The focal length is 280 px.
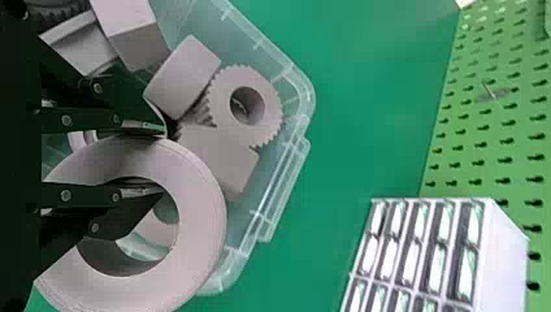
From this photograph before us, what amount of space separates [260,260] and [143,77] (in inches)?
12.66

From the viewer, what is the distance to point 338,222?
0.550 meters

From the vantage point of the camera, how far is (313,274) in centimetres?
50.3

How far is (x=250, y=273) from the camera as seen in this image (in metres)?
0.438

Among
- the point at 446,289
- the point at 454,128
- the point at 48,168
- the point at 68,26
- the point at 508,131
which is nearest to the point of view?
the point at 68,26

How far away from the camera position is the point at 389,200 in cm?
56.8

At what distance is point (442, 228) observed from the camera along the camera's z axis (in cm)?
44.9

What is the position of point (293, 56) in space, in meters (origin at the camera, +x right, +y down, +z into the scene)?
(0.032, -0.199, 0.547)

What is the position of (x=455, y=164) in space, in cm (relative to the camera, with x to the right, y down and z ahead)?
(43.4, 1.4, 67.6)

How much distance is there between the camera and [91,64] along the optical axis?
0.284 meters

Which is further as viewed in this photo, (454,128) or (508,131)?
(454,128)

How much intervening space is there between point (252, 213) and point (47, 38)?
25.4cm

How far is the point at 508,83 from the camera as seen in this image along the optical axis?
68.1 centimetres

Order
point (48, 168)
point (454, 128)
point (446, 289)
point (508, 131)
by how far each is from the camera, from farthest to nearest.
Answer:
point (454, 128) > point (508, 131) > point (446, 289) > point (48, 168)

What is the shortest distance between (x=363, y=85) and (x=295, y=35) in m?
0.199

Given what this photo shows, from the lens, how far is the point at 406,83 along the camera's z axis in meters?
0.741

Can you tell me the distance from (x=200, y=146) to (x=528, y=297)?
0.558m

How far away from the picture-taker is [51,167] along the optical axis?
31.6cm

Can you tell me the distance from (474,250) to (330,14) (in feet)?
1.733

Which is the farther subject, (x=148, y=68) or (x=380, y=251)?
(x=380, y=251)

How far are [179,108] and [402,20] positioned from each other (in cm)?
71.5

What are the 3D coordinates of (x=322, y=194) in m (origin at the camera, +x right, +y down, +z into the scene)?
(0.089, 0.069, 0.540)

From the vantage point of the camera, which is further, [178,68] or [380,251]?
[380,251]
